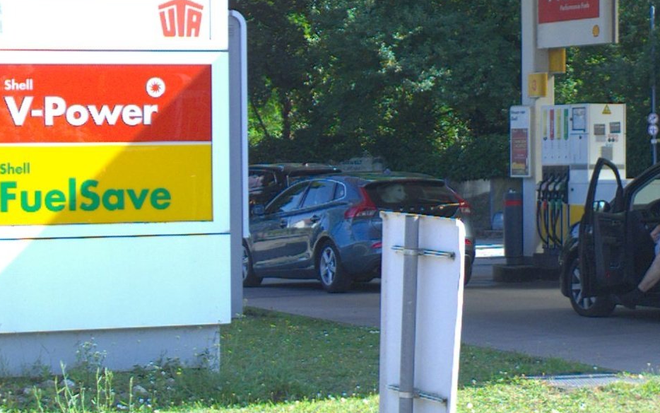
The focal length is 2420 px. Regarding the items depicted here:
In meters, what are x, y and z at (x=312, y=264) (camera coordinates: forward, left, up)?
(29.00, 0.20, -0.70)

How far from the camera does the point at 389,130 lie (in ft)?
156

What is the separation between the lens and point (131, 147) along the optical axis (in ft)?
52.1

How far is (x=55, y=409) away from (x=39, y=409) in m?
0.11

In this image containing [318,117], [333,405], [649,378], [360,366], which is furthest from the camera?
[318,117]

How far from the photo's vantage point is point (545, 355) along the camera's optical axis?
1947 centimetres

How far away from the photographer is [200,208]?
16092 mm

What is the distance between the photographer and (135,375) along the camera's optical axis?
52.3 ft

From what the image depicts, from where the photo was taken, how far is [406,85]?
158 feet

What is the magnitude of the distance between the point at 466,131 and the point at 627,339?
28.8m

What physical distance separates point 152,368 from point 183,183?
123 cm

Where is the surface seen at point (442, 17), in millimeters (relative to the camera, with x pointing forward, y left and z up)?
(46910, -2175, 3627)

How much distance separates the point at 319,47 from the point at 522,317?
26.3 m

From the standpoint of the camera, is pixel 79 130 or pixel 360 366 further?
pixel 360 366

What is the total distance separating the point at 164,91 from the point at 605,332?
6.70 metres

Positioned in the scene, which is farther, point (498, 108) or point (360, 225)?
point (498, 108)

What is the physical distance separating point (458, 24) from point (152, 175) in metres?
31.5

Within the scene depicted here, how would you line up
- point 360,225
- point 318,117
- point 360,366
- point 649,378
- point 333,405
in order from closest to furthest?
point 333,405
point 649,378
point 360,366
point 360,225
point 318,117

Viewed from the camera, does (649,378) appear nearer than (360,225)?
Yes

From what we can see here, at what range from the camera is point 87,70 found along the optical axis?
15.7 m

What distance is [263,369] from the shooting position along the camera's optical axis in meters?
17.5

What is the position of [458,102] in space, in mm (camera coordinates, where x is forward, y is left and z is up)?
(51824, -2735, 2204)

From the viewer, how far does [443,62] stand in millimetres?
46620
